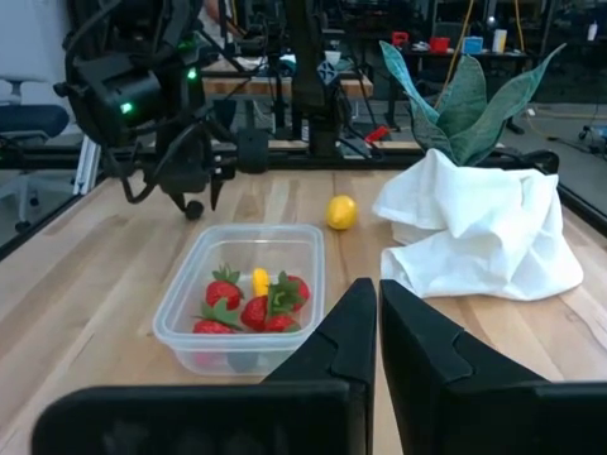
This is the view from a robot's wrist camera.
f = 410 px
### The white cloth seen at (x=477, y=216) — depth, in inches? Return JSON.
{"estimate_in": 16}

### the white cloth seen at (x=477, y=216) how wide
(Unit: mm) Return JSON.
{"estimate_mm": 126}

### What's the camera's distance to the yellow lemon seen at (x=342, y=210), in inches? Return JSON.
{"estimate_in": 20}

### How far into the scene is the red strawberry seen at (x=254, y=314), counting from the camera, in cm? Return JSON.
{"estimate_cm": 33}

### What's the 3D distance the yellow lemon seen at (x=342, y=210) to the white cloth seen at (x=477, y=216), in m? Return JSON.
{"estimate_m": 0.17}

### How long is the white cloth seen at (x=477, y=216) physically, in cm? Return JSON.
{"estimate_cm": 18}

